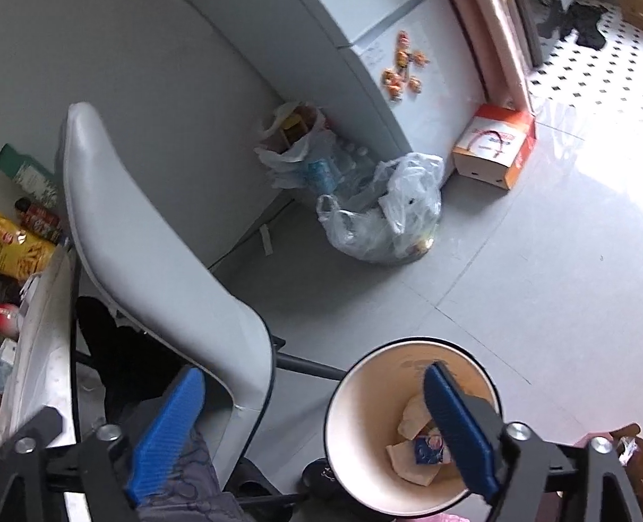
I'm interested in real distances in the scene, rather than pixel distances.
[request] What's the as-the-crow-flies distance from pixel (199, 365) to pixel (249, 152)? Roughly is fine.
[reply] 95 centimetres
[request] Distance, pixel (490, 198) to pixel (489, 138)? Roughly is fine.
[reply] 20 centimetres
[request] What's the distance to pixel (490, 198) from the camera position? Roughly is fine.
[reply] 92 centimetres
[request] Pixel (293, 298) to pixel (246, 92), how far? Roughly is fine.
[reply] 77 centimetres
